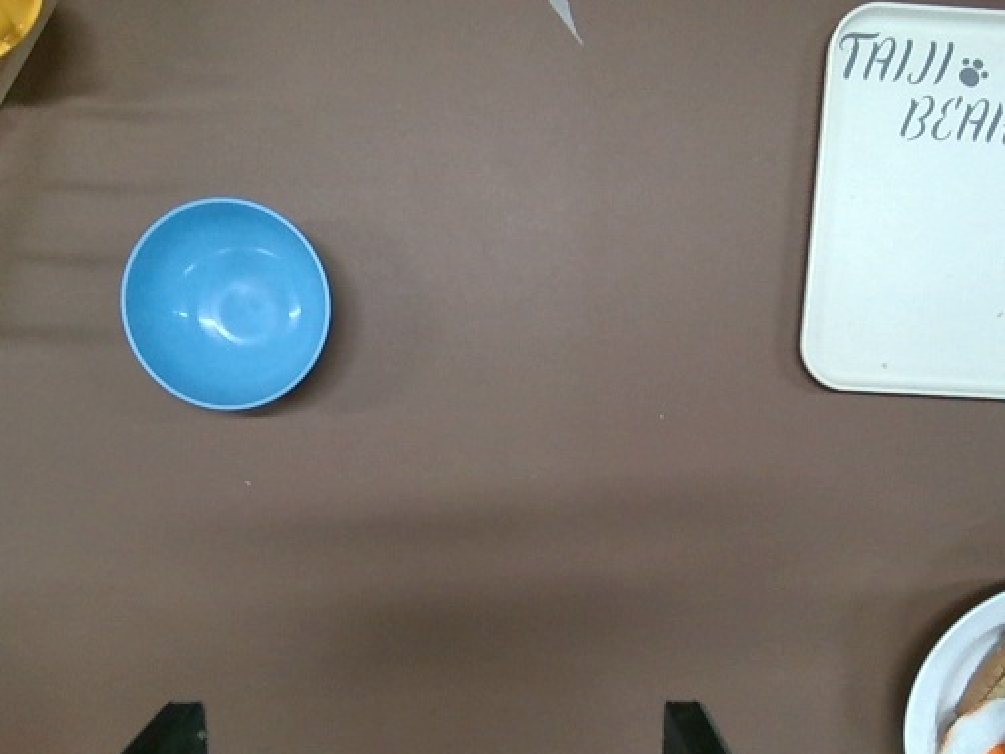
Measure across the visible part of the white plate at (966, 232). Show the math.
Real size: about 26.6 cm
Opposite edges: (957, 396), (978, 11)
Apparent size = sqrt((978 - 957)^2 + (396 - 11)^2) = 386 px
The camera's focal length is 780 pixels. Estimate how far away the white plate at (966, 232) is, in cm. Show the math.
Distance from the camera = focal length * real size / apparent size = 780 * 26.6 / 386 = 53.8 cm
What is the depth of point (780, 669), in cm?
57.4
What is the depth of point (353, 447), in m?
0.556
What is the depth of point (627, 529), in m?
0.564
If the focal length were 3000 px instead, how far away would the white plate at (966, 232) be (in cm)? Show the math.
Distance from the camera = focal length * real size / apparent size = 3000 * 26.6 / 386 = 206.7 cm
